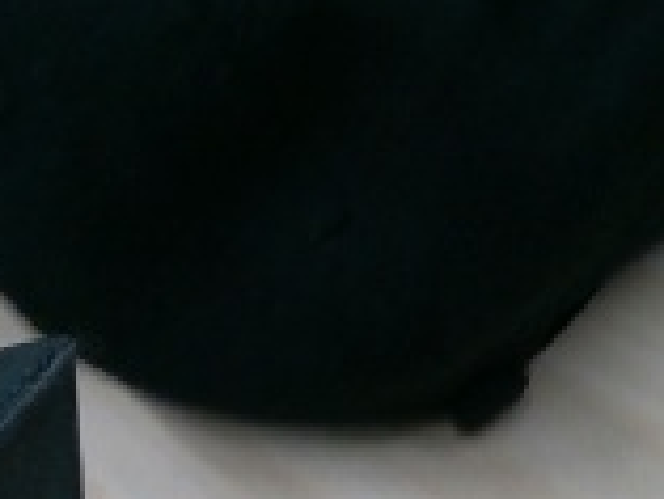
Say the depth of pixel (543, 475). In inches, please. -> 6.6in.
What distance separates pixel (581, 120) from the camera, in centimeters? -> Approximately 13.8cm.
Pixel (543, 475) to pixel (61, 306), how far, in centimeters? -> About 9.1cm apart.
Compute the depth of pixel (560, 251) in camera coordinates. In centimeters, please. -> 14.7cm, roughly.
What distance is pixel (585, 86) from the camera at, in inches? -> Looks like 5.4in.
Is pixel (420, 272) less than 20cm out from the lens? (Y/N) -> Y.
